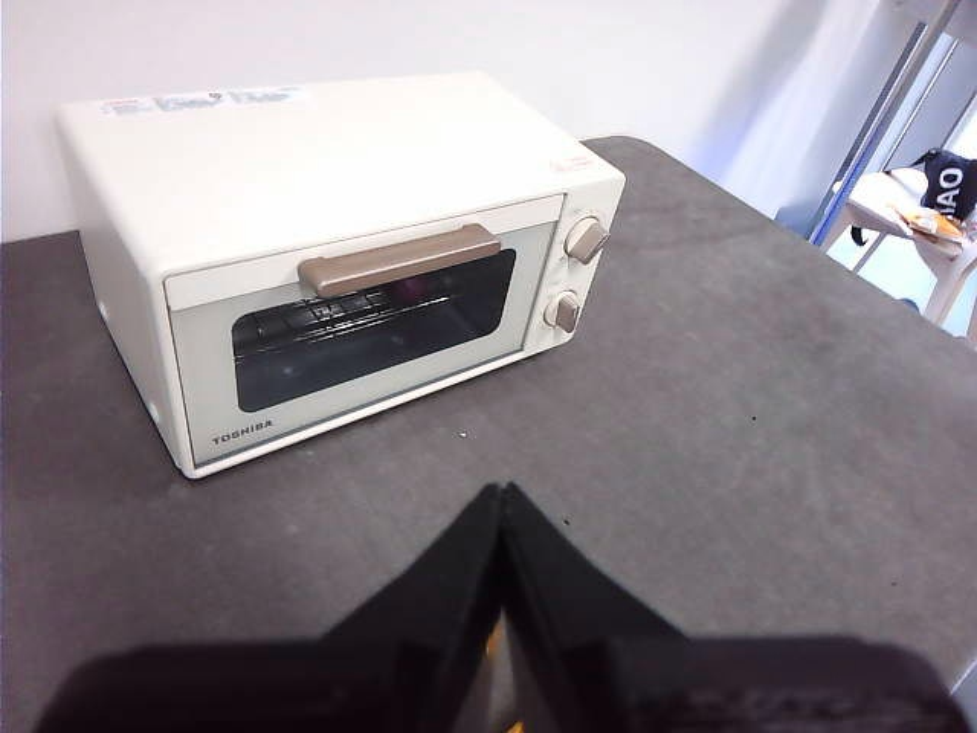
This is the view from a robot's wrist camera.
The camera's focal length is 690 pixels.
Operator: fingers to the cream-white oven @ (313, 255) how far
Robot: 32.7 centimeters
